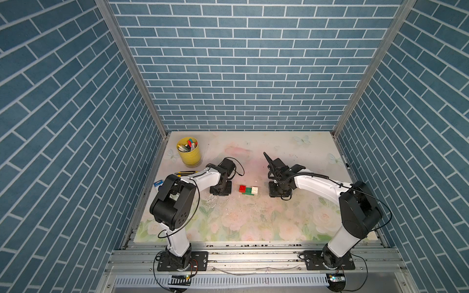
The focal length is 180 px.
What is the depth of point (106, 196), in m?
0.734
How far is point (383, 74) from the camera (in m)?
0.863
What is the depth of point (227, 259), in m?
0.766
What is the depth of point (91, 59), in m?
0.670
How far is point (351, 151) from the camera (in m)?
1.112
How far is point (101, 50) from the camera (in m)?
0.722
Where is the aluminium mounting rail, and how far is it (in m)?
(233, 266), 0.745 m
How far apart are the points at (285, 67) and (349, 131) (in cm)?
59.0
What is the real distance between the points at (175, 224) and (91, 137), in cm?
48.5
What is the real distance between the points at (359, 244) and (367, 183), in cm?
31.6
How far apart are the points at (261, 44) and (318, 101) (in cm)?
48.4
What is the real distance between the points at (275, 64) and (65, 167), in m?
0.930
